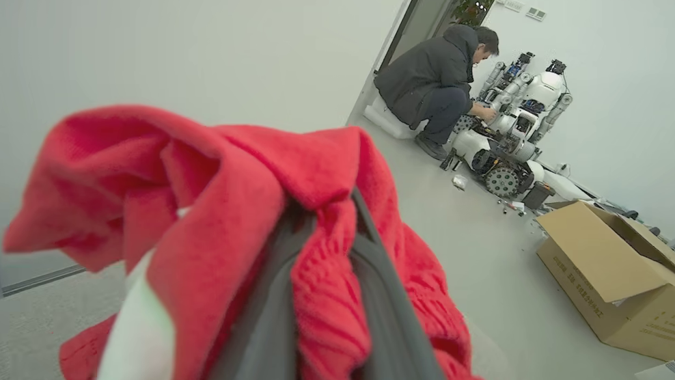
| the surface at <135, 94> z-depth | 53.5 cm. |
| range the surface at <42, 31> to the surface at <626, 179> | 397.9 cm. |
| depth of the surface at <617, 96> | 292.7 cm. |
| Euclidean the surface at <12, 5>–the surface at <171, 16> | 20.9 cm. |
| distance from camera to the surface at <171, 16> | 51.0 cm. |
| the surface at <12, 5> or the surface at <168, 17> farther away | The surface at <168, 17>. |
| 3D distance between the surface at <617, 96> and the surface at <168, 17> | 365.7 cm. |
